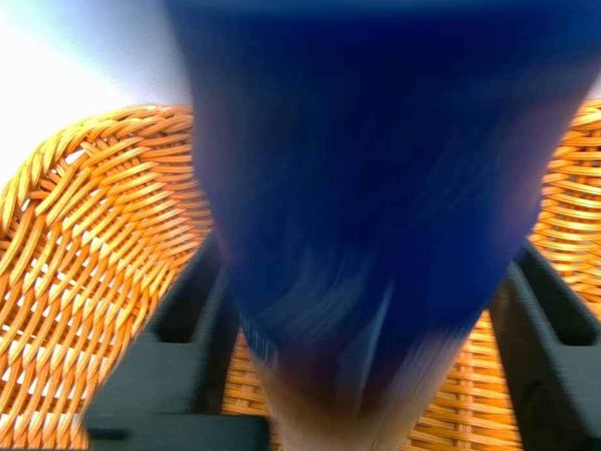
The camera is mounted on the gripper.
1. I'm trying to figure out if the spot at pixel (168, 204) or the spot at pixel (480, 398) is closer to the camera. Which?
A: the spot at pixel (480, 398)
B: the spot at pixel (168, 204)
A: the spot at pixel (480, 398)
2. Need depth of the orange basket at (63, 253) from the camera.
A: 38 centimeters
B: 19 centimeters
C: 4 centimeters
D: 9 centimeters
B: 19 centimeters
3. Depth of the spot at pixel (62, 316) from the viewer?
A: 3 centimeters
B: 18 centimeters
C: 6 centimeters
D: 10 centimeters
B: 18 centimeters
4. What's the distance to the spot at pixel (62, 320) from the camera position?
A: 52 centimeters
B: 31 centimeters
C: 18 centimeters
C: 18 centimeters
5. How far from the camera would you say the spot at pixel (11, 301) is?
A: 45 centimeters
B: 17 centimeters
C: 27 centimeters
B: 17 centimeters
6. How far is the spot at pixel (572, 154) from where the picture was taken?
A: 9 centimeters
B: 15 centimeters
B: 15 centimeters
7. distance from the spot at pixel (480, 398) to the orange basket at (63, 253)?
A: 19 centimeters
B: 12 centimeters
A: 19 centimeters
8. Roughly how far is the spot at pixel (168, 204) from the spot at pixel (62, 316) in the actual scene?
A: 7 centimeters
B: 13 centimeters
A: 7 centimeters
